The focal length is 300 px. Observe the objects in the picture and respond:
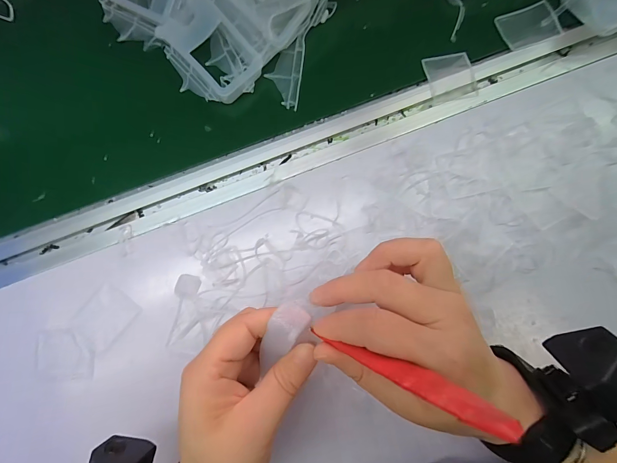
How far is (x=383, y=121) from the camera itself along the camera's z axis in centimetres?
29.8

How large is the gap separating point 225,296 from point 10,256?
21.2 centimetres

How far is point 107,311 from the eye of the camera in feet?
0.887

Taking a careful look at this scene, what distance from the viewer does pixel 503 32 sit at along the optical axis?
309mm

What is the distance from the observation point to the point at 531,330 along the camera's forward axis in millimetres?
260

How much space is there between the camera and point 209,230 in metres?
0.276

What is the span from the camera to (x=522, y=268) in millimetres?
267

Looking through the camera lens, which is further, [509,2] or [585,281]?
[509,2]

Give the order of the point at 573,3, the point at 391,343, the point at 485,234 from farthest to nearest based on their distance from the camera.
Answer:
1. the point at 573,3
2. the point at 485,234
3. the point at 391,343

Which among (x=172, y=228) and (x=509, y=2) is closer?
(x=172, y=228)

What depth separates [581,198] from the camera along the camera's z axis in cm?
26.7

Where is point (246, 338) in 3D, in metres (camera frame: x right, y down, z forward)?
(-0.035, 0.061, 0.172)

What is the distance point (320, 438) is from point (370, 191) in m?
0.219

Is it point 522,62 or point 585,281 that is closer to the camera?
point 585,281

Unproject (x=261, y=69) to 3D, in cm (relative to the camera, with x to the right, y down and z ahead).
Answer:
(-4.7, -16.4, 30.4)

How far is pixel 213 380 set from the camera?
16.0cm

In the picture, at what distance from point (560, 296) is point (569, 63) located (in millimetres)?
233

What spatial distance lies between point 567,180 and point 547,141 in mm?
42

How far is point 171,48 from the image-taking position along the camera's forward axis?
0.297 m

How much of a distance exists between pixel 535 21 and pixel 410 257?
0.324 m

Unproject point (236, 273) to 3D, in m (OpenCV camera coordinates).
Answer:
(-0.065, 0.037, 0.271)

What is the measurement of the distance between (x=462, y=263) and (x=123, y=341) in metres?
0.305

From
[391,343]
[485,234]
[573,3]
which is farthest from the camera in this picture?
[573,3]
